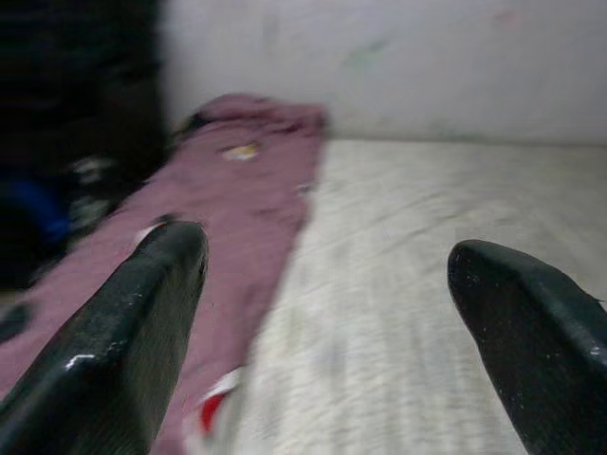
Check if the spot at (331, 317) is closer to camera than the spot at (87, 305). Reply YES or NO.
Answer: NO
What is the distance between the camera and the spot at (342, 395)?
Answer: That's 0.484 meters.
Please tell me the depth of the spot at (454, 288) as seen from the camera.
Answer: Somewhere near 0.102 meters.
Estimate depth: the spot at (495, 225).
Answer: Close to 0.853 meters.
